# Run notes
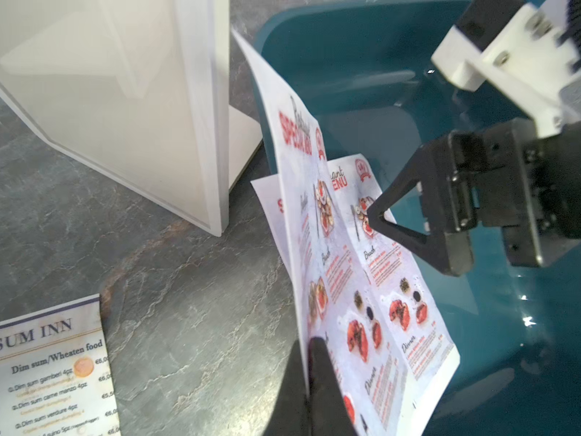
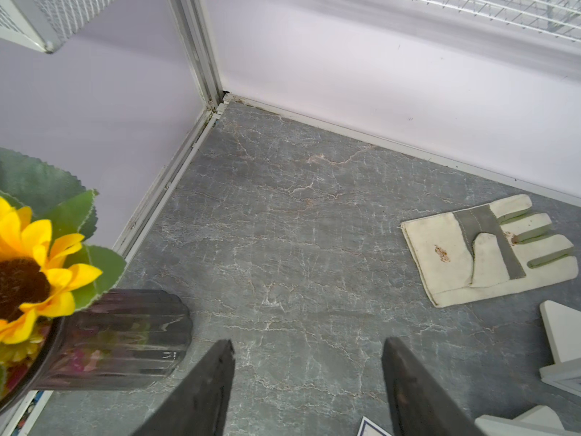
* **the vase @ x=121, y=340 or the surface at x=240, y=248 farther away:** surface at x=240, y=248
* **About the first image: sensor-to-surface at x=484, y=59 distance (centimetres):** 13
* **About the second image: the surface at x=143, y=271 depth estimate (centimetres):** 37
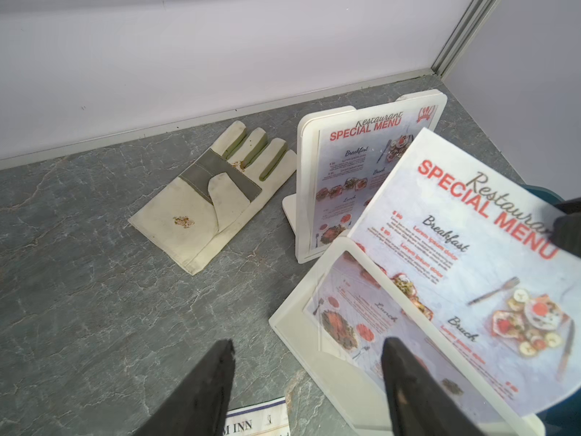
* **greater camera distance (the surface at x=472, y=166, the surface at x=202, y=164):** surface at x=202, y=164
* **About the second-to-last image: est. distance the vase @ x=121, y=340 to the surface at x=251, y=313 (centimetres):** 15
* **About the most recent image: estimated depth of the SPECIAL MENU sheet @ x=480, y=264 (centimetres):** 13
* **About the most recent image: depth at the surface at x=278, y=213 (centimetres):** 41
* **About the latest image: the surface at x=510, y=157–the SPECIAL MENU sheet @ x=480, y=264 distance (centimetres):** 62
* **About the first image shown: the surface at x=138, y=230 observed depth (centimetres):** 22
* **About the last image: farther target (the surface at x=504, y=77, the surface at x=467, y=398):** surface at x=504, y=77
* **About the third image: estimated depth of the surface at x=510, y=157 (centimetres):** 56
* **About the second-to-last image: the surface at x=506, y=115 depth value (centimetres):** 37
